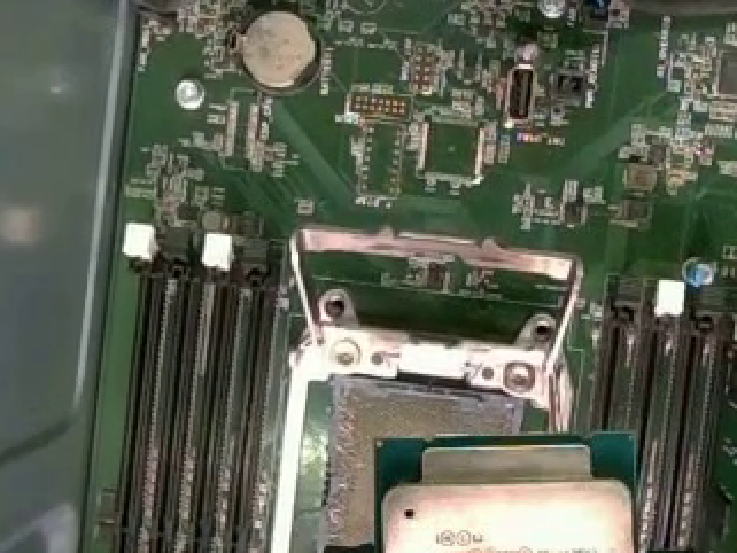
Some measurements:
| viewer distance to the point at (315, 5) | 0.24 m |
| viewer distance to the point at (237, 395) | 0.25 m |
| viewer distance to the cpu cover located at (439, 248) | 0.24 m |
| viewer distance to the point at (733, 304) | 0.23 m |
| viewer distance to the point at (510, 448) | 0.16 m |
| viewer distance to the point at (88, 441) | 0.26 m |
